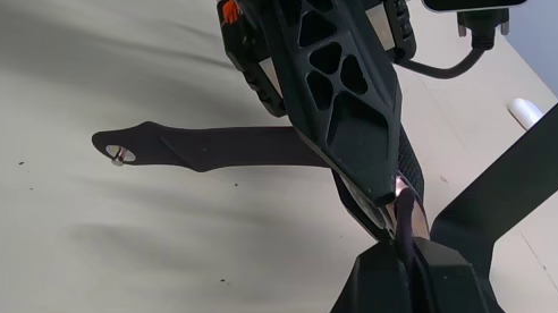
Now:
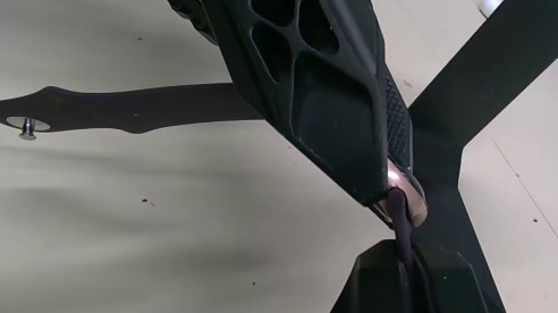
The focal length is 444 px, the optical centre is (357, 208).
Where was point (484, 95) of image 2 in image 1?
[517, 196]
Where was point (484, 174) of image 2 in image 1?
[514, 264]
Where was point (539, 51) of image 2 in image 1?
out of view
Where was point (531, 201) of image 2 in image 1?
[557, 292]
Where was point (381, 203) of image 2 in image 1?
on the gripper
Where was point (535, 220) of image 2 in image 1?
out of view
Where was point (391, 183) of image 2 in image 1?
on the gripper
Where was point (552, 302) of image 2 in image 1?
out of view
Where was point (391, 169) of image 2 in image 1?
on the gripper
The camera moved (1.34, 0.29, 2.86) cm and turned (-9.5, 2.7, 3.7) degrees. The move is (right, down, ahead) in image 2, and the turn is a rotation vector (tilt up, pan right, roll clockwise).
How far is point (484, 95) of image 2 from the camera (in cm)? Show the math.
Same point in image 1: (517, 196)
Lens distortion: small
Corrected for the turn = (517, 196) rotated by (9.5, -2.7, -3.7) degrees = (493, 112)
Parallax in y = 112 − 95 = 17 px
Pixels from centre = 112 − 208 = -96 px
Depth = (focal length × move down − pixels from centre × move ahead) / parallax = (444 × 0.29 − (-96) × 2.86) / 17 = (128.76 − (-274.56)) / 17 = 403.32 / 17 = 23.7 cm
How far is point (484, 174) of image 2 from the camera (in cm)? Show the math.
Same point in image 1: (514, 264)
Lens distortion: small
Corrected for the turn = (514, 264) rotated by (9.5, -2.7, -3.7) degrees = (491, 180)
Parallax in x = 491 − 484 = 7 px, too small to triangulate
Depth by eye ≈ 30.6 cm
